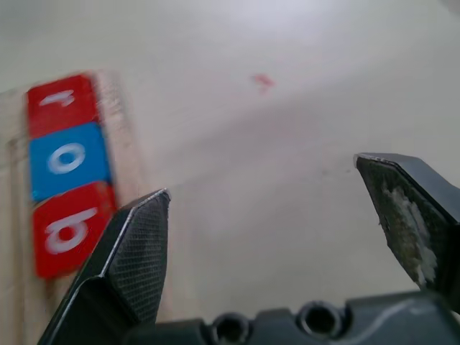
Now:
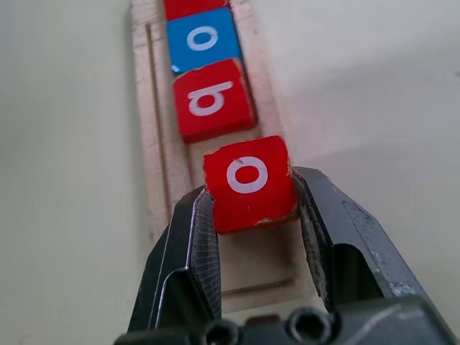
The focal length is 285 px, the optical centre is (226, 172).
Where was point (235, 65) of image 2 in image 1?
[99, 190]
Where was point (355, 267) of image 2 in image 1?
on the gripper
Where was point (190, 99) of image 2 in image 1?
[51, 231]
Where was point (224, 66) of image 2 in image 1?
[88, 191]
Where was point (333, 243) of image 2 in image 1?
on the gripper
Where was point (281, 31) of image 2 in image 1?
[155, 141]
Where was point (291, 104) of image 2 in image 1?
hidden
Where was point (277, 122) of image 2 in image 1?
hidden
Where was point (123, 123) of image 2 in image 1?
out of view
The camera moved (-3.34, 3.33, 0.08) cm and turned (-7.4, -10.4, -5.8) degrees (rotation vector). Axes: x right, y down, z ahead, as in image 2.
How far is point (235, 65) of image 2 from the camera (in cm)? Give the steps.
Match in image 1: (99, 190)
Lens distortion: small
With the camera's turn undone = (99, 190) rotated by (7.4, 10.4, 5.8) degrees = (157, 143)
Parallax in x = 157 − 235 = -78 px
Pixels from centre = 157 − 226 = -69 px
Depth = (focal length × move right − pixels from centre × move ahead) ÷ parallax = (285 × (-3.34) − (-69) × 0.08) ÷ (-78) = (-951.9 − (-5.52)) ÷ (-78) = -946.38 ÷ (-78) = 12.1 cm
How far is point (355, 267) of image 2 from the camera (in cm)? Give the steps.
Match in image 1: it moves with the camera, so can't triangulate
Depth ≈ 6.0 cm
